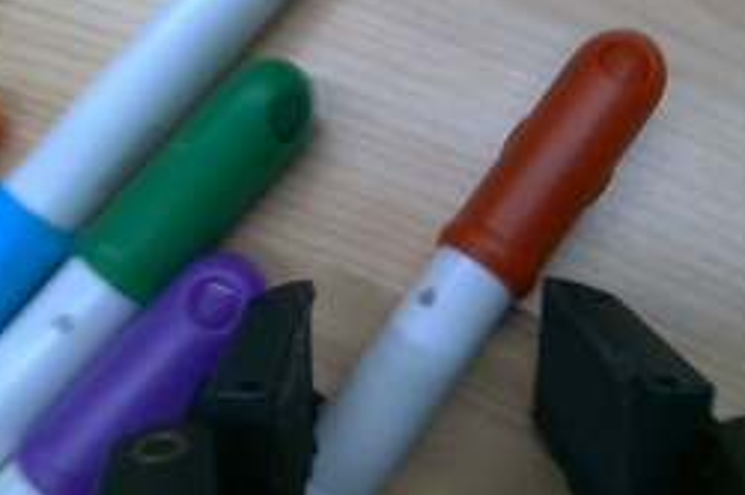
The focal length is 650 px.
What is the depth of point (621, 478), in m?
0.07
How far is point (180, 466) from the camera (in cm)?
6.3
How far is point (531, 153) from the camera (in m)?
0.10
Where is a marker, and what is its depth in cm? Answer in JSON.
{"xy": [552, 153], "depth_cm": 10.1}
